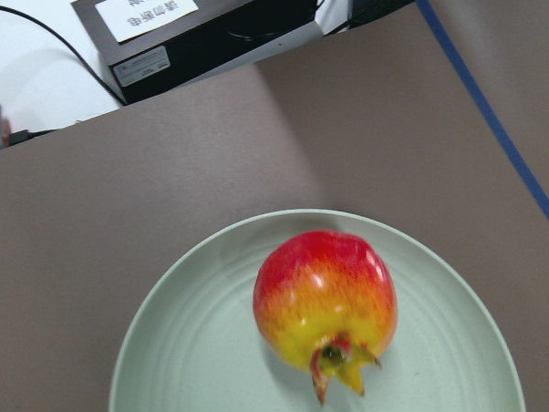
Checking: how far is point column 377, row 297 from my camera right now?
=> roughly 21.9 cm
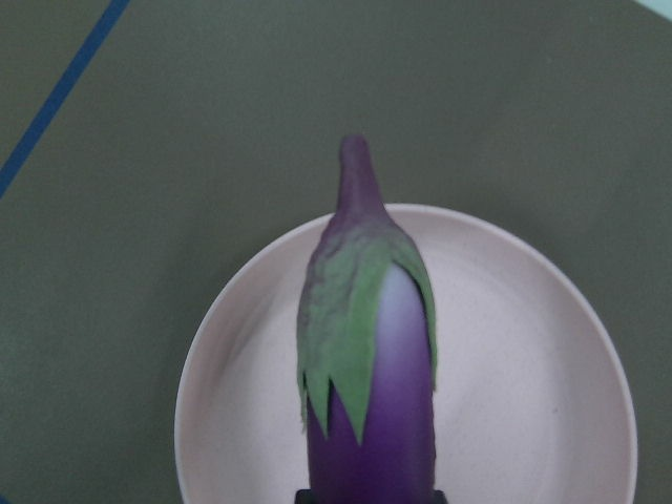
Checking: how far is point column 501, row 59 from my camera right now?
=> roughly 24.6 cm
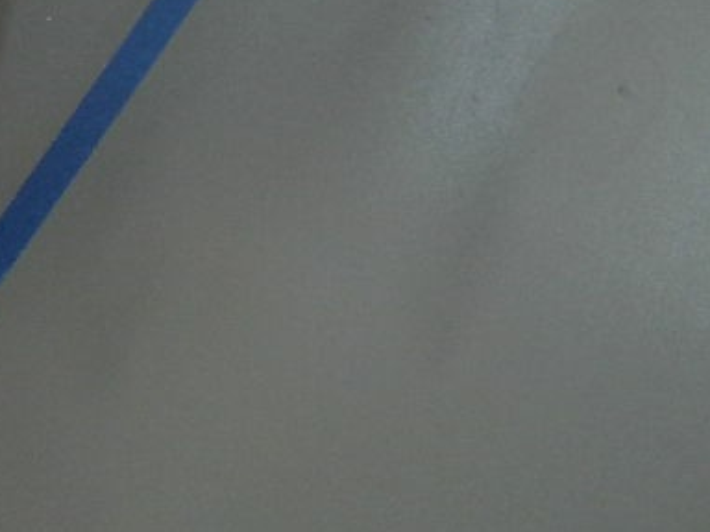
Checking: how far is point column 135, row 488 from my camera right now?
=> roughly 23.2 cm
